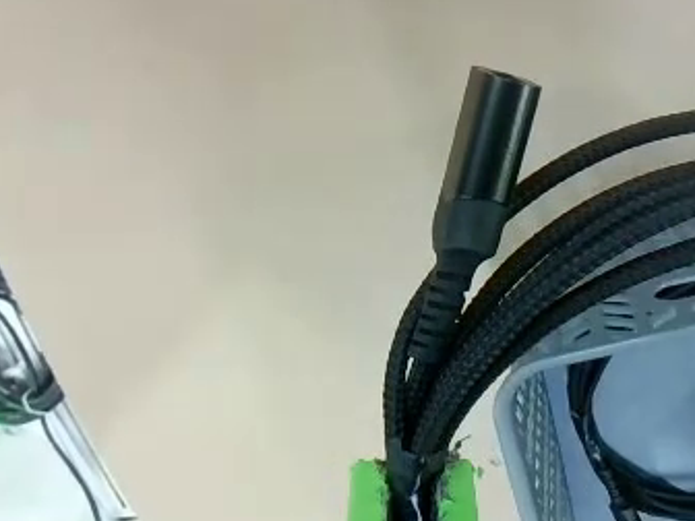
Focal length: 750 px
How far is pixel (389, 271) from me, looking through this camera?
39.3 centimeters.
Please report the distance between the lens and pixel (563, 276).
12.9 centimeters.
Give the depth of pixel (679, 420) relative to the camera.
39.0 centimeters.
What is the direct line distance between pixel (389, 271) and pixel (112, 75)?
18.2 centimeters.
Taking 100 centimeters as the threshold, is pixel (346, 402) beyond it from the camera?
Nope.
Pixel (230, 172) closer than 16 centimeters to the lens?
Nope.
